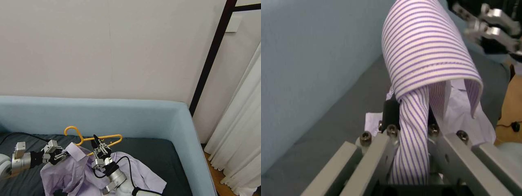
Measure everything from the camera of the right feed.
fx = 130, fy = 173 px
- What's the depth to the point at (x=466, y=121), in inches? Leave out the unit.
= 18.8
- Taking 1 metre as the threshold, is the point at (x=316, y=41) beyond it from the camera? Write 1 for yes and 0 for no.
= 0
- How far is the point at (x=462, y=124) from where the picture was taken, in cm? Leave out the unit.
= 47.2
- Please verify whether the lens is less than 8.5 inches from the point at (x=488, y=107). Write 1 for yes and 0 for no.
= 0
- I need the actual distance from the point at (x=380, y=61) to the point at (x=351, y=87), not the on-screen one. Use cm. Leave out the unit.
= 20.6
